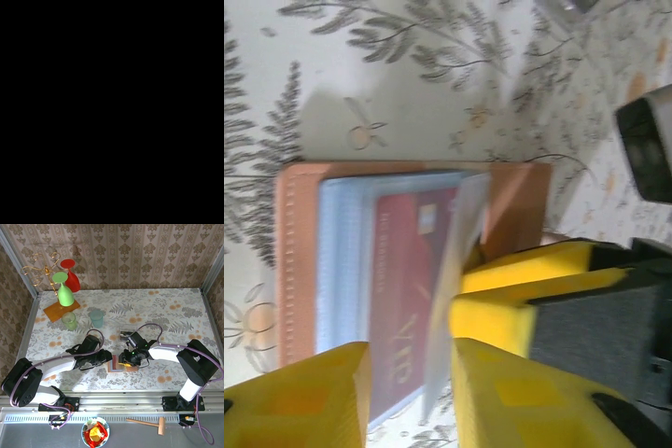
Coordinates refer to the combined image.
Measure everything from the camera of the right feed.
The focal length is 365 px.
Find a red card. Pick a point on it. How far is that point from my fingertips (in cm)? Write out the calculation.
Where the fingertips would meet: at (411, 357), depth ≈ 9.4 cm
Red card: at (406, 281), depth ≈ 13.3 cm
Ahead = object depth - fingertip depth = 13.3 - 9.4 = 3.9 cm
Right of the fingertips ≈ -0.1 cm
Down from the fingertips ≈ -1.4 cm
Straight-line distance = √(ahead² + right² + down²) = √(3.9² + (-0.1)² + (-1.4)²) = 4.1 cm
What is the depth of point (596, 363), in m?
0.11
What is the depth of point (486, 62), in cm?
15.8
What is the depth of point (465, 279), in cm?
17.2
